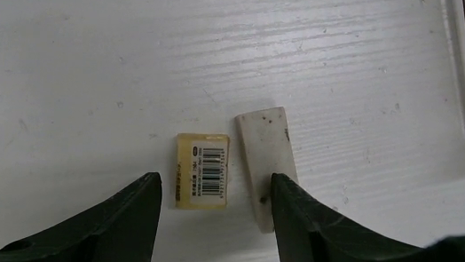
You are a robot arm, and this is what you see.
- Teleop here, how wide is the barcode at (202, 170) so I can set the jaws, in inches?
- 0.4 inches
- From end to end, how long is the barcode at (202, 170), in inches?
- 0.8 inches
- Give me the range from the camera to the dirty white eraser at (264, 165). Give it in inches.
- 5.9 inches
